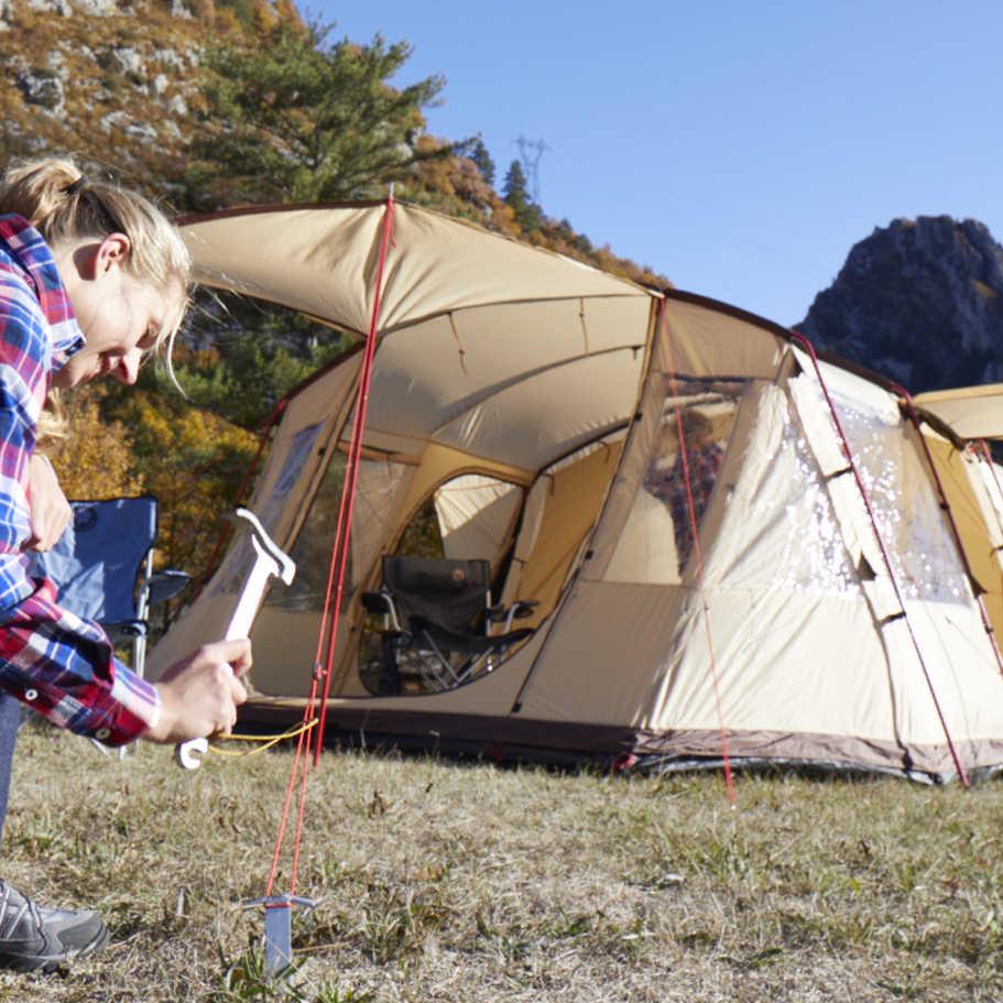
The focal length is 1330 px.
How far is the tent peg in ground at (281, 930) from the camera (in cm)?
226.2
